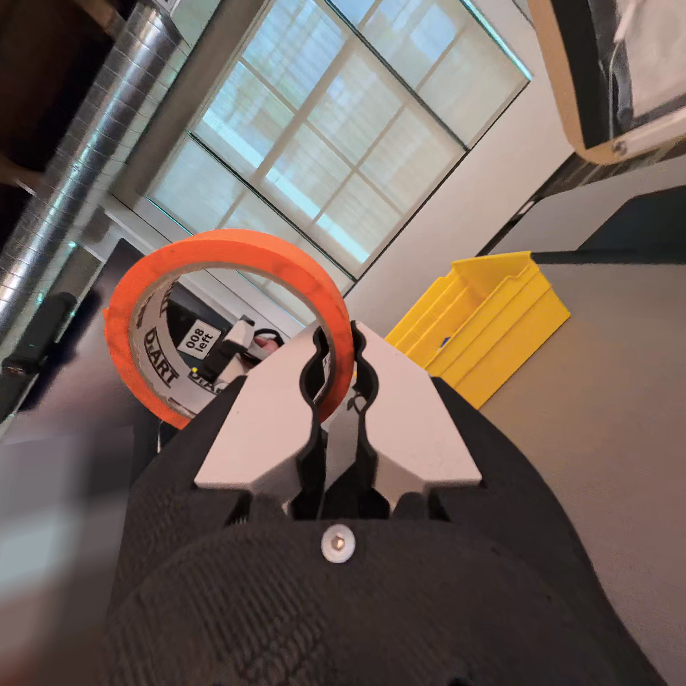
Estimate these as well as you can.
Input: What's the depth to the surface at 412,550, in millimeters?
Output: about 49 mm
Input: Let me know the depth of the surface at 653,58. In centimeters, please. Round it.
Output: about 20 cm
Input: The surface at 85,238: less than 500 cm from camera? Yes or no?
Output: yes
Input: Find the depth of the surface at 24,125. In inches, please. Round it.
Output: about 83 in
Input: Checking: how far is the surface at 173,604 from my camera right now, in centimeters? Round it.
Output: about 4 cm
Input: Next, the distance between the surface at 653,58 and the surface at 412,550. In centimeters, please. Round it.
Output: about 34 cm
